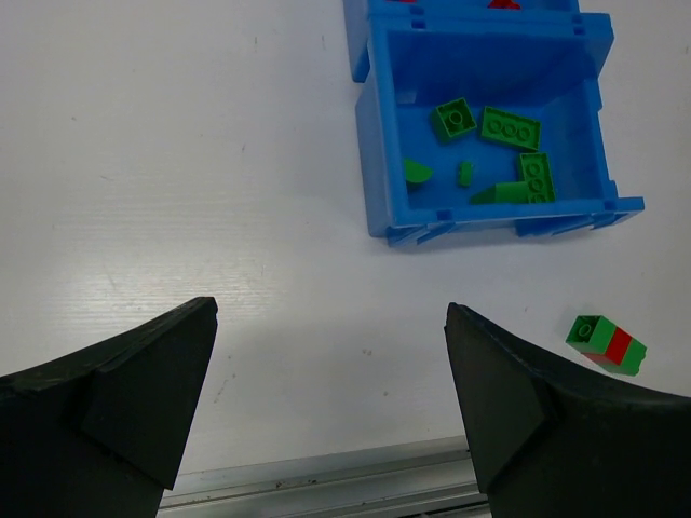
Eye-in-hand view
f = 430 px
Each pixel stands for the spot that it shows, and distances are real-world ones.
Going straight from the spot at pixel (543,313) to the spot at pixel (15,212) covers 47.4 centimetres.
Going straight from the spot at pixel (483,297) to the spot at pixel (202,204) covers 27.1 centimetres.
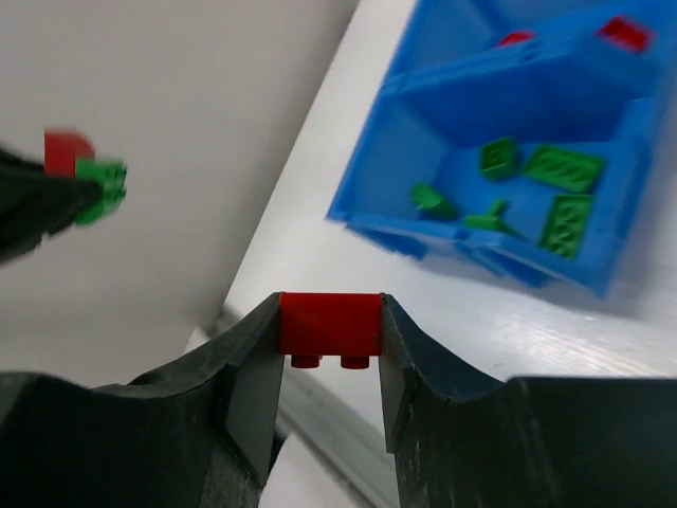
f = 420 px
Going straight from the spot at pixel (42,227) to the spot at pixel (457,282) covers 34.2 centimetres.
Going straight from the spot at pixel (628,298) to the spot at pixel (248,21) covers 78.2 centimetres.
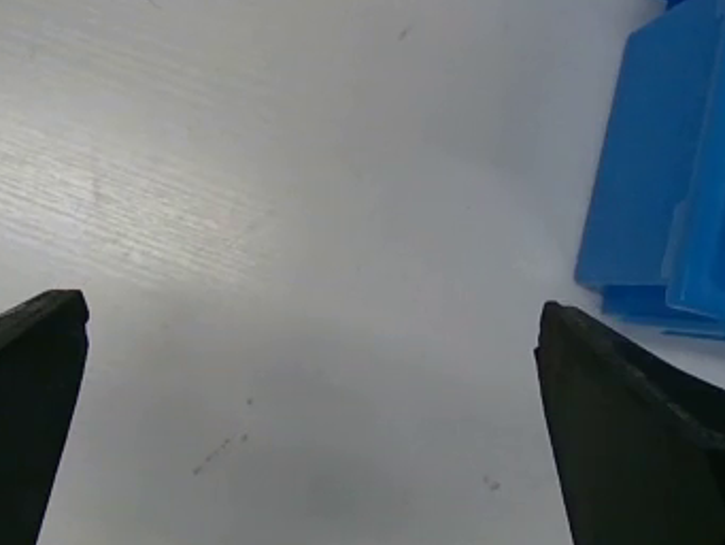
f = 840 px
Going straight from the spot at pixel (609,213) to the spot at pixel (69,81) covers 24.7 centimetres.
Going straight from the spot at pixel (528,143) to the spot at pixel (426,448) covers 15.1 centimetres.
